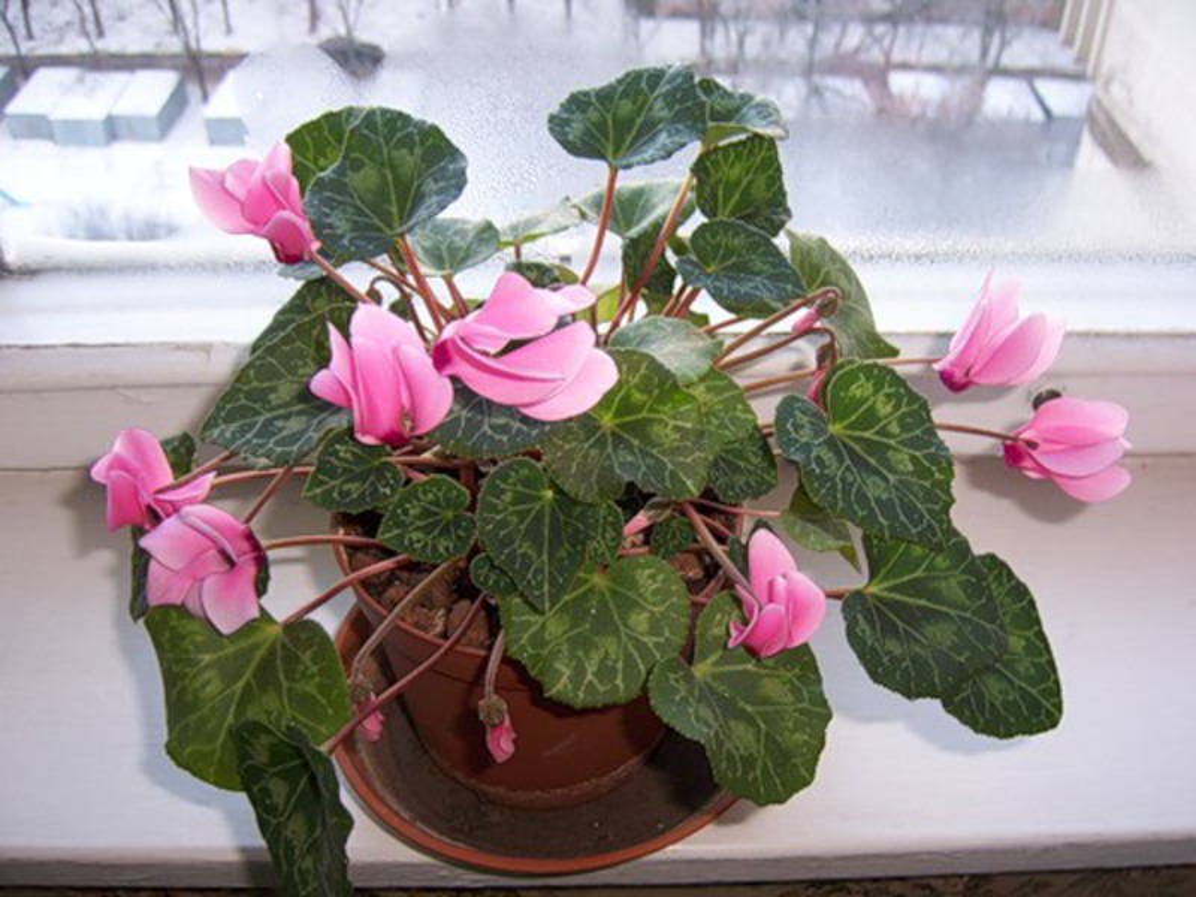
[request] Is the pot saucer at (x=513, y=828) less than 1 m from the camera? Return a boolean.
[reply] true
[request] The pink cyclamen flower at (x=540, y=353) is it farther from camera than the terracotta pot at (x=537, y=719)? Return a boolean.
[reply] false
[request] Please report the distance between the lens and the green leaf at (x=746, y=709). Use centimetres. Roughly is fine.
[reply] Depth: 68 cm.
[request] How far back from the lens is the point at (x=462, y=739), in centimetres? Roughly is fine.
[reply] The point at (x=462, y=739) sits about 76 cm away.
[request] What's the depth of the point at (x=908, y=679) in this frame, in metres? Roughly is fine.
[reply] It's about 0.68 m away.
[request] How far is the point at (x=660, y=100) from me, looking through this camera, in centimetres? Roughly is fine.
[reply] About 70 cm.
